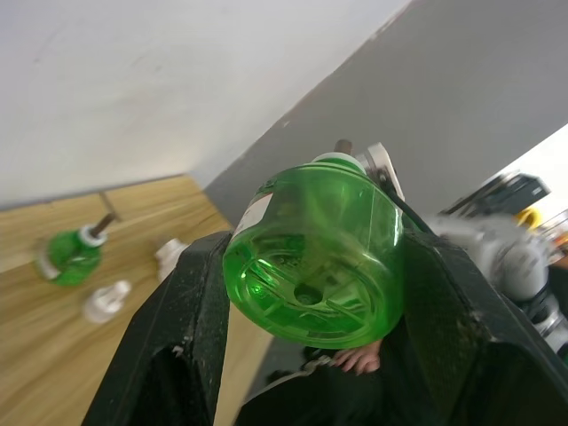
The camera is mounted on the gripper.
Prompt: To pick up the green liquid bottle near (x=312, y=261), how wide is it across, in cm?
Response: 4.2

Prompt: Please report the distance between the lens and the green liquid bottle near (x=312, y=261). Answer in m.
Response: 0.080

